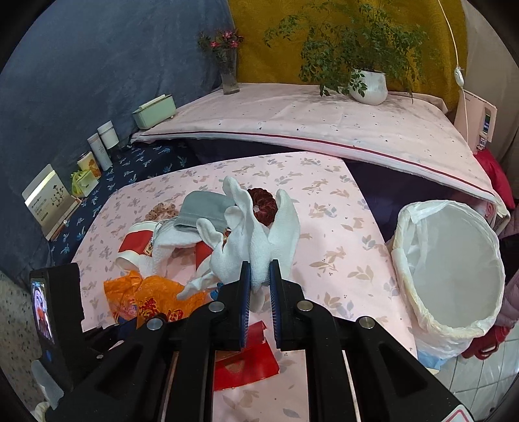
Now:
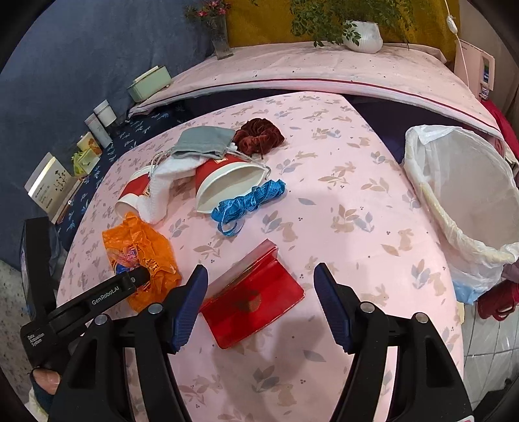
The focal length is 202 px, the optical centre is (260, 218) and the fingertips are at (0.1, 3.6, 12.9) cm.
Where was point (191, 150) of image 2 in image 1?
[193, 225]
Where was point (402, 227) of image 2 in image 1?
[378, 315]
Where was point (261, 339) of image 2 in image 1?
[249, 398]
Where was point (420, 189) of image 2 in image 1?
[401, 279]
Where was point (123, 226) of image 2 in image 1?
[125, 280]
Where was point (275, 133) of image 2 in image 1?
[274, 209]
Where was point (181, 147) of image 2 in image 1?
[184, 220]
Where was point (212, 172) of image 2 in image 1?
[211, 253]
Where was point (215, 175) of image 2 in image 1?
[215, 258]
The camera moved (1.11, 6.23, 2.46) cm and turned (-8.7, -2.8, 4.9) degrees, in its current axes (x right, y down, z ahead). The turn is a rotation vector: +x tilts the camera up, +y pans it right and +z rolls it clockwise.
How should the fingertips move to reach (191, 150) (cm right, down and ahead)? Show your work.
Same point in image 1: (193, 225)
Lens distortion: too large to triangulate
Depth ≈ 22.8 cm
Right of the camera ≈ -8.5 cm
Down from the camera ≈ -8.4 cm
From the fingertips = (right, down, depth) − fingertips = (-8.5, -8.4, 22.8) − (0.1, 3.6, 12.9) = (-8.6, -12.0, 9.9) cm
Between the fingers? no
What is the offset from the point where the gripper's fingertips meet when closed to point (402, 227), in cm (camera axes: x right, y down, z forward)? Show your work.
Same point in image 1: (378, 315)
Lens distortion: too large to triangulate
Depth ≈ 16.8 cm
Right of the camera ≈ 14.4 cm
Down from the camera ≈ 1.0 cm
From the fingertips = (right, down, depth) − fingertips = (14.4, 1.0, 16.8) − (0.1, 3.6, 12.9) = (14.3, -2.6, 3.9) cm
Between the fingers? no
